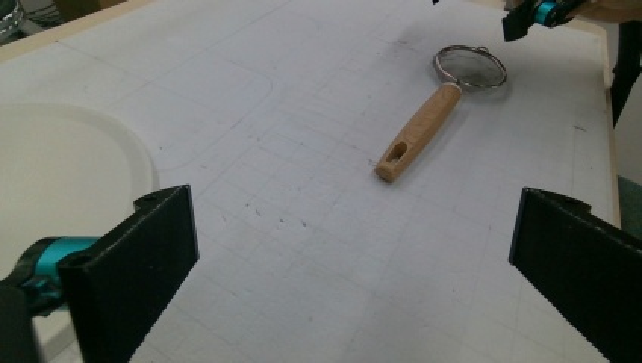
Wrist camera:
Query: For this image, determine the depth of the strainer at (x=424, y=127). A rough figure will do.
Result: Around 251 mm.
Query: Looking at this photo, would you say the point at (x=511, y=152) is nearer to the camera than the point at (x=571, y=70)? Write 1 for yes and 0 for no.
Result: 1
Query: Any idea how far the point at (x=339, y=34) is from the strainer at (x=424, y=127)? A rough figure will do.
Result: My estimate is 198 mm.
Query: depth of the point at (x=609, y=65)
A rough figure will do.
Result: I'd estimate 382 mm.
Query: Depth estimate for the point at (x=565, y=164), please. A rough figure will do.
Result: About 262 mm.
Query: Looking at this photo, what's the depth of the point at (x=557, y=338)? A rough figure will do.
Result: I'd estimate 171 mm.
Query: Can you tell how far the point at (x=412, y=58) is from the camera? A rough figure will do.
Result: 360 mm or so.
Query: how far away is the point at (x=571, y=70) from the point at (x=557, y=338)
A rough figure will do.
Result: ~328 mm
